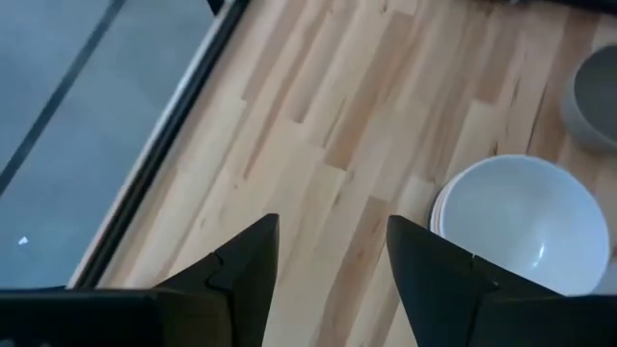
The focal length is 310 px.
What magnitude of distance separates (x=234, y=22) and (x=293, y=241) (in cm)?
39.0

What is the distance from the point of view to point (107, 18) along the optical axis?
170.2 centimetres

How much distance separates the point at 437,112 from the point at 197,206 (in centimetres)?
39.1

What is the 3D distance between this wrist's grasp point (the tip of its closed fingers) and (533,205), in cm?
33.5

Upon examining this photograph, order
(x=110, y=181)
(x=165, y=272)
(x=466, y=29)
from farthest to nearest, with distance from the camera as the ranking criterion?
1. (x=110, y=181)
2. (x=466, y=29)
3. (x=165, y=272)

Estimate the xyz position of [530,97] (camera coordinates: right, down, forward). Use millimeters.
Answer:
(326, -116, 457)

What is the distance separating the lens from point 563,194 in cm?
31.4

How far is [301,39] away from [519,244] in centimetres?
43.8

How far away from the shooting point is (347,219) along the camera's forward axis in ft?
1.462

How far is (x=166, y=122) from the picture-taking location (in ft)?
1.639

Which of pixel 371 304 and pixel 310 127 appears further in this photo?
pixel 310 127

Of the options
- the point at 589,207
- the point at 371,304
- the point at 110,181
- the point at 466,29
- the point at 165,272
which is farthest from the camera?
the point at 110,181

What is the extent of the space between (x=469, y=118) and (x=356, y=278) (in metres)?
0.287

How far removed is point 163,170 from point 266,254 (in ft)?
1.542

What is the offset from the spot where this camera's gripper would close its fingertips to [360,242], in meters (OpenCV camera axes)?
(0.059, 0.073, 0.326)

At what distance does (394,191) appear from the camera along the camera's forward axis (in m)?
0.448

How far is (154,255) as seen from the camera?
1.524 feet

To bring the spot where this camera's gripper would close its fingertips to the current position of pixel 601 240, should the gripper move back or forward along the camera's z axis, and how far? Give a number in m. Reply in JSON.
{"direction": "forward", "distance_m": 0.184}

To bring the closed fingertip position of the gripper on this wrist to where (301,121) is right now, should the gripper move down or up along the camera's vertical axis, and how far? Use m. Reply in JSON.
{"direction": "up", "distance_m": 0.104}

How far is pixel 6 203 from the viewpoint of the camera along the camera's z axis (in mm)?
1483

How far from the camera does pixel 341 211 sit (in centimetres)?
44.9

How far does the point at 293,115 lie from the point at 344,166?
0.382 ft

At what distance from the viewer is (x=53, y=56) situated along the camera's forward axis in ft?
5.503

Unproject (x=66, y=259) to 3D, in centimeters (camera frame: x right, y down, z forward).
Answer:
(-109.4, 37.4, 138.0)

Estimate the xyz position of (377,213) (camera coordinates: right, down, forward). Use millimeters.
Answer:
(95, 53, 443)

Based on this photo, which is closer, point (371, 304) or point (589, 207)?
point (589, 207)

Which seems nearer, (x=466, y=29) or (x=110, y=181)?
(x=466, y=29)
